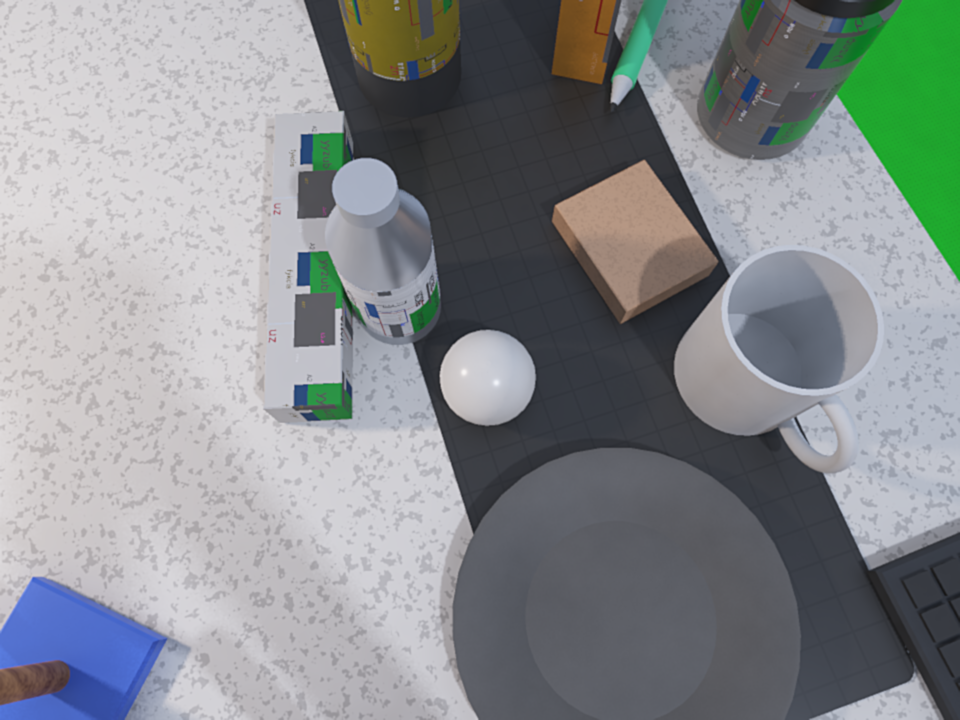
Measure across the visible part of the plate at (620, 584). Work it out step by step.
Real size: about 18.7 cm
Edge pixels: (456, 584), (790, 584)
Size in the image = 790 - 456 = 334 px
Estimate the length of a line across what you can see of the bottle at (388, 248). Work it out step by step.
Real size: about 5.3 cm
Edge pixels: (337, 271), (430, 230)
Size in the image = sqrt((430 - 337)^2 + (271 - 230)^2) = 102 px
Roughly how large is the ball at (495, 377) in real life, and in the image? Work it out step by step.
Real size: about 5.5 cm
Edge pixels: (440, 377), (535, 377)
Size in the image = 535 - 440 = 95 px
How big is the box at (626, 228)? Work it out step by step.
Real size: about 8.8 cm
Edge pixels: (597, 184), (671, 295)
Size in the image = sqrt((671 - 597)^2 + (295 - 184)^2) = 133 px
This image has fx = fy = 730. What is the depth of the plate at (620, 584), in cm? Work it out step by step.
Depth = focal length * real size / size in the image = 730 * 18.7 / 334 = 40.9 cm
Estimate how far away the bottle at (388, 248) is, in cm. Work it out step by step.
Depth = focal length * real size / size in the image = 730 * 5.3 / 102 = 37.9 cm
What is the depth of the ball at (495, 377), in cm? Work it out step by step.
Depth = focal length * real size / size in the image = 730 * 5.5 / 95 = 42.3 cm
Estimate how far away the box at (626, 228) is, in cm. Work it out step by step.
Depth = focal length * real size / size in the image = 730 * 8.8 / 133 = 48.3 cm
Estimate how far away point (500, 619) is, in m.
0.412
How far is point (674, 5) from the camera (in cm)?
55.6
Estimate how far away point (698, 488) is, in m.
0.427
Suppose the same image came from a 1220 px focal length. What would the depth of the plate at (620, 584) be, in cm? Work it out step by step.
Depth = focal length * real size / size in the image = 1220 * 18.7 / 334 = 68.3 cm
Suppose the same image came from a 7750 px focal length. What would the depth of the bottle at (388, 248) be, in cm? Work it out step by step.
Depth = focal length * real size / size in the image = 7750 * 5.3 / 102 = 402.7 cm
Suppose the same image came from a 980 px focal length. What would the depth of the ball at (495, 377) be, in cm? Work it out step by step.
Depth = focal length * real size / size in the image = 980 * 5.5 / 95 = 56.7 cm
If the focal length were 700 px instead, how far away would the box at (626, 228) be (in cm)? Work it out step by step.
Depth = focal length * real size / size in the image = 700 * 8.8 / 133 = 46.3 cm
